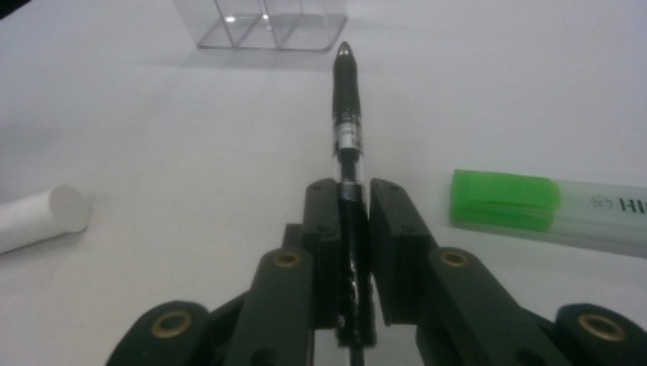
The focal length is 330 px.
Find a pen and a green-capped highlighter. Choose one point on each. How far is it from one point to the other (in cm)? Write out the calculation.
Pen: pixel (356, 325), depth ≈ 7.9 cm
Green-capped highlighter: pixel (536, 203), depth ≈ 13.6 cm
Gap across the image ≈ 8.4 cm
Depth gap = 13.6 - 7.9 = 5.7 cm
Straight-line distance = √(gap across the image² + depth gap²) = √(8.4² + 5.7²) = 10.2 cm
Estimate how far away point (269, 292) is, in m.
0.061
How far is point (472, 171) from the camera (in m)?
0.153
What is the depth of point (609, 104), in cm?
18.1
